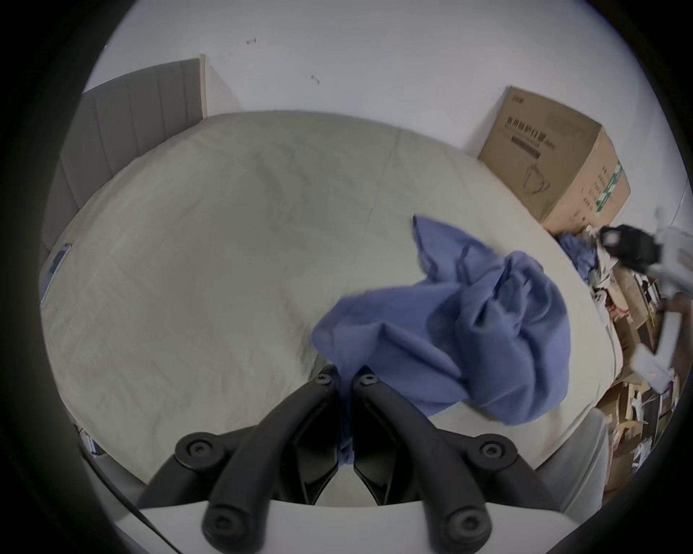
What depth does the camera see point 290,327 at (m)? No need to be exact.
0.17

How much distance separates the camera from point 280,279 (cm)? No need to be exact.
20

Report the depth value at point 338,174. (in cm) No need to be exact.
35

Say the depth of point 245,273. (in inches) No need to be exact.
8

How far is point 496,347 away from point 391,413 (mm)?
127

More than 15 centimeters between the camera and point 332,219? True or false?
true

